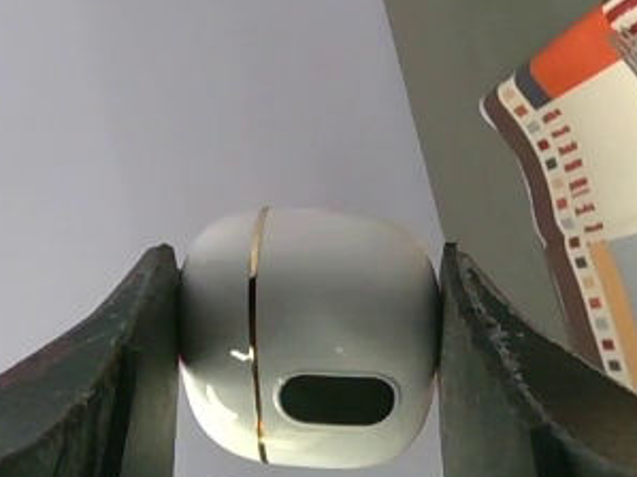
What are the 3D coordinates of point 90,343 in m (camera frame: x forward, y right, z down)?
(0.105, -0.028, 0.013)

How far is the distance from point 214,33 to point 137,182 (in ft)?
0.541

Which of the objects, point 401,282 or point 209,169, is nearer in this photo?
point 401,282

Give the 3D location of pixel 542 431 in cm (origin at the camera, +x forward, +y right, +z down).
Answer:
(7.3, 1.9, 1.6)

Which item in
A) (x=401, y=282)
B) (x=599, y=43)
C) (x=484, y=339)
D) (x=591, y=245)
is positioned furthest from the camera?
(x=591, y=245)

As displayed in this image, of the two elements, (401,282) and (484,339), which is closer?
(484,339)

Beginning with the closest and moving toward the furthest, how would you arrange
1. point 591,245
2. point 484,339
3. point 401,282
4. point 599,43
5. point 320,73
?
point 484,339, point 401,282, point 599,43, point 591,245, point 320,73

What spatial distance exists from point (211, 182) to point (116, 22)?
17.9cm

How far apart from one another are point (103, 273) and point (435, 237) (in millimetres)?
323

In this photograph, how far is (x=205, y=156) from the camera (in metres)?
0.802

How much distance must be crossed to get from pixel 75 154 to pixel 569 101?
1.519 ft

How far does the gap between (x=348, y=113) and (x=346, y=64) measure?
0.166 ft

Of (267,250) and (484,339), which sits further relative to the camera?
(267,250)

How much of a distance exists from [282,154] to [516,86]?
311 mm

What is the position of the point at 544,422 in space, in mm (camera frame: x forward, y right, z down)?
(77, 21, 17)

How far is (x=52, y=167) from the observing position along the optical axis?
2.528 feet

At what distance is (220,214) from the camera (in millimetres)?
802

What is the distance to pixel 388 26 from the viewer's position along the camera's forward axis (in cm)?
85.1

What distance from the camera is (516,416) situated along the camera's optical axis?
7.9cm

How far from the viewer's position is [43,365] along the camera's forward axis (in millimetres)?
98

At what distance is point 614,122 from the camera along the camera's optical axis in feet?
1.588

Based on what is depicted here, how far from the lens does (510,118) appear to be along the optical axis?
1.919ft

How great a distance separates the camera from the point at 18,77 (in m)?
0.769
